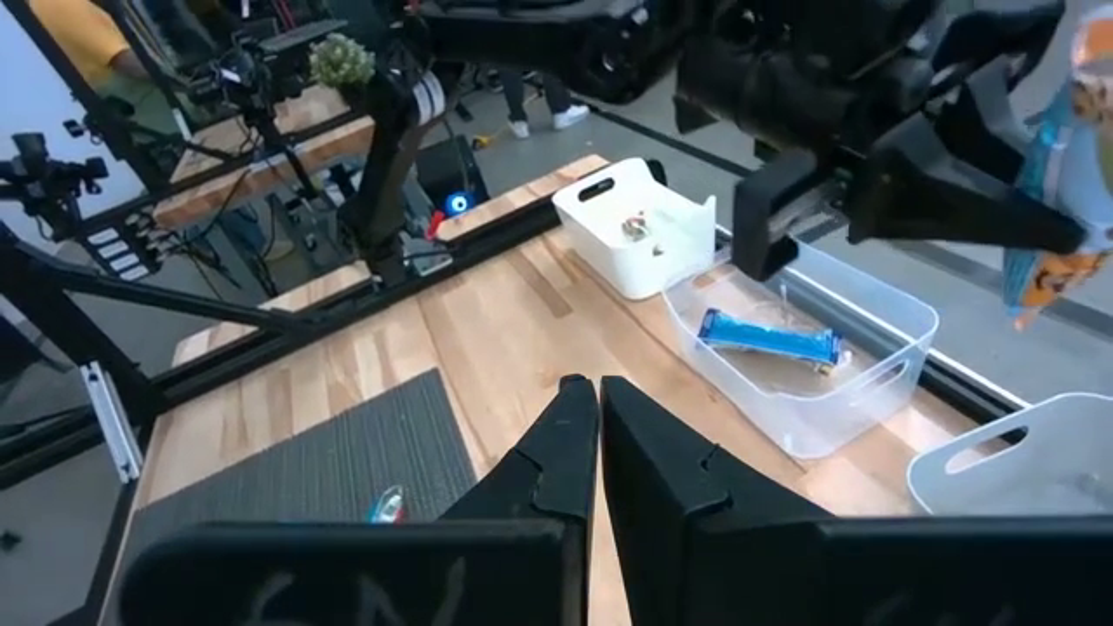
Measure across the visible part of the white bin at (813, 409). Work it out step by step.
Physical size ≈ 16.0 cm
Edges: (734, 403), (858, 271)
Size in the image = √((858 - 734)² + (403 - 271)²) = 181 px
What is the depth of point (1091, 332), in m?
1.432
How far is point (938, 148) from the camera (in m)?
0.230
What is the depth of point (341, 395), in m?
0.674
